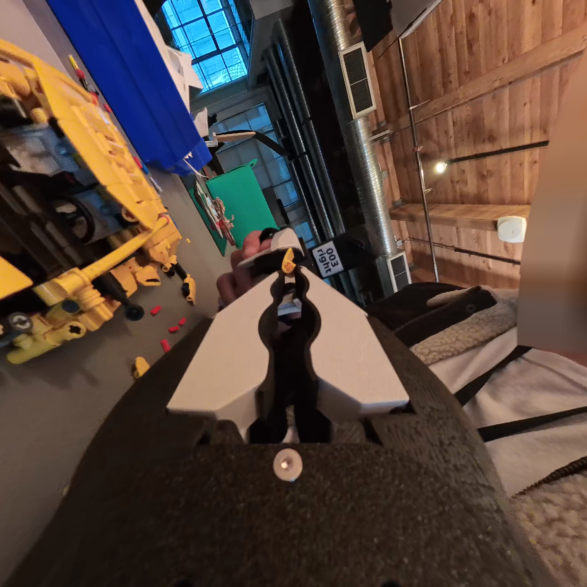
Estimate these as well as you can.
What's the z-distance of point column 252, row 220 from the camera, in centimeters? Digits only.
137.5
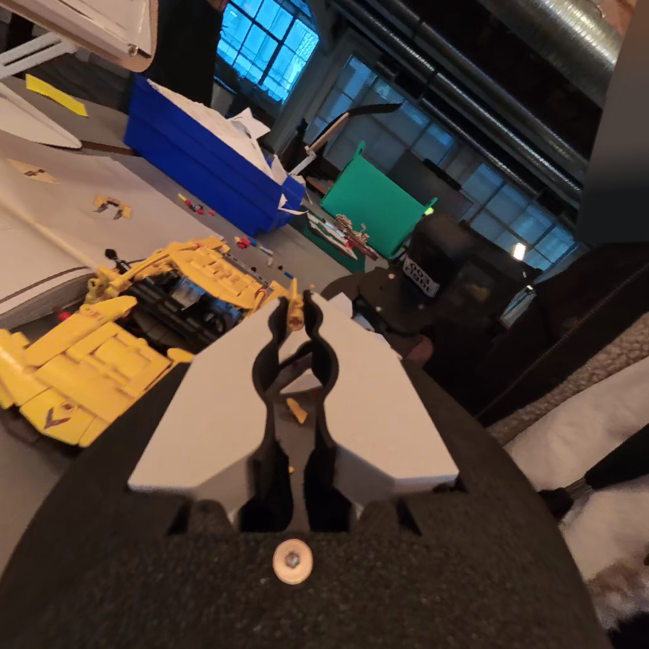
What's the z-distance of point column 158, row 318 from the camera, in centimeters? Digits only.
20.3
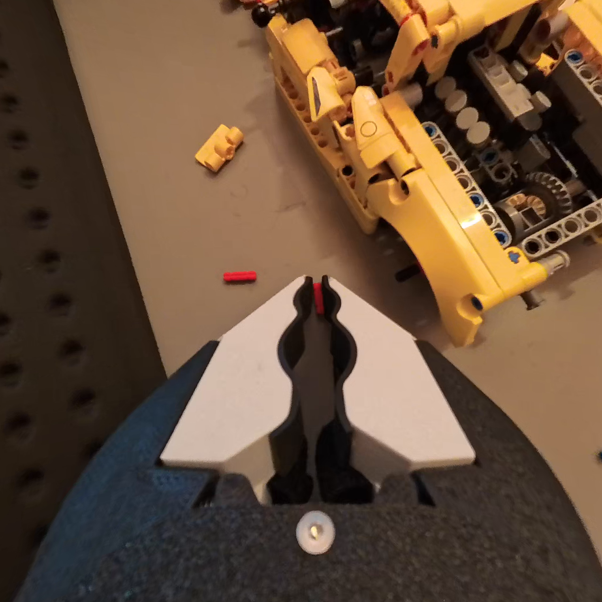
What's the z-distance of point column 157, row 375 from the camera, in centimeters? Digits only.
14.6
